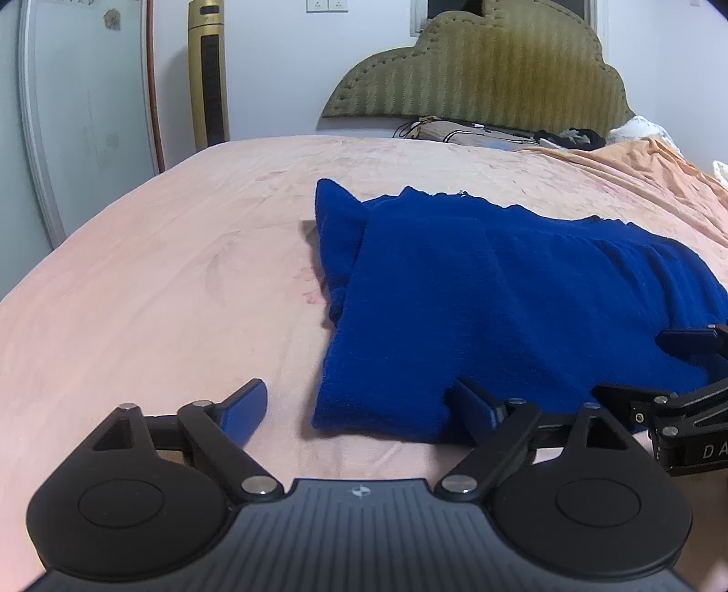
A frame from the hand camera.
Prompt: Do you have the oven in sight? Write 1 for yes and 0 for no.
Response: 0

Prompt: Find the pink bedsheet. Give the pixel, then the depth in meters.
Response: (159, 283), 0.208 meters

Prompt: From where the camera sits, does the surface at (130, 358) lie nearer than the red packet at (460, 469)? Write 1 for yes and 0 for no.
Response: No red packet in view, so I can't say.

